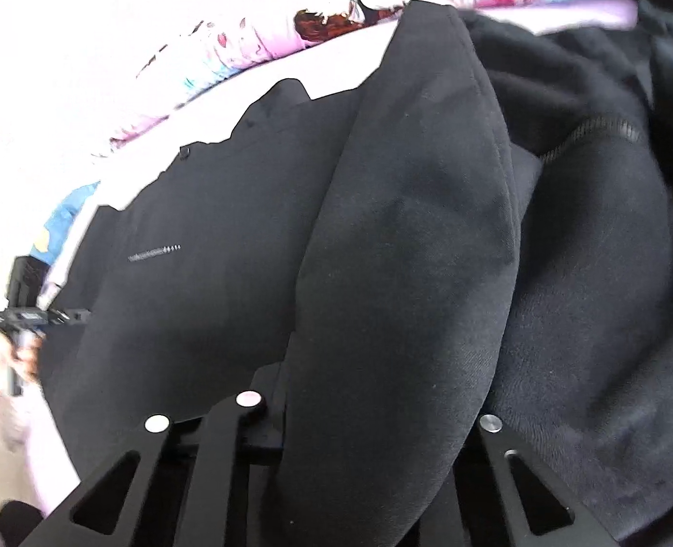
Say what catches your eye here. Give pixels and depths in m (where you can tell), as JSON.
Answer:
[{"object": "zipper", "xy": [602, 124]}, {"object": "jacket", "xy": [192, 266], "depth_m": 0.181}]

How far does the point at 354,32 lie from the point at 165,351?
586 millimetres

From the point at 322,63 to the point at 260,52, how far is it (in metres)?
0.235

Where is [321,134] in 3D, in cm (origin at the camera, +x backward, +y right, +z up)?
(-17.9, -0.9, 9.0)

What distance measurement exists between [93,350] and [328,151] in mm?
232

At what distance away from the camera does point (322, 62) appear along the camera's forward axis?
0.395 metres

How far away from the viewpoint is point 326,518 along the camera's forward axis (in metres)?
0.053

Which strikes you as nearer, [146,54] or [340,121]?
[340,121]

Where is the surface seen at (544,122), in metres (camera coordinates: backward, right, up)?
(-0.130, 0.125, 0.090)

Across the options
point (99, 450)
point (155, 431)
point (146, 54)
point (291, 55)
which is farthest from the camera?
point (146, 54)

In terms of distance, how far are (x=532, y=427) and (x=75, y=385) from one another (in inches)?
11.72

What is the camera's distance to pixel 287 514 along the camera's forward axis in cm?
5.7

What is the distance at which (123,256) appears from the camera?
0.247m

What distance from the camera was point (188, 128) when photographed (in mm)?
523

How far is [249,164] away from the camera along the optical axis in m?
0.203

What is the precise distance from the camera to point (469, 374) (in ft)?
0.209

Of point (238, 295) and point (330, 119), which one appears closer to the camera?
point (238, 295)

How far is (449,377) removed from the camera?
0.063 meters
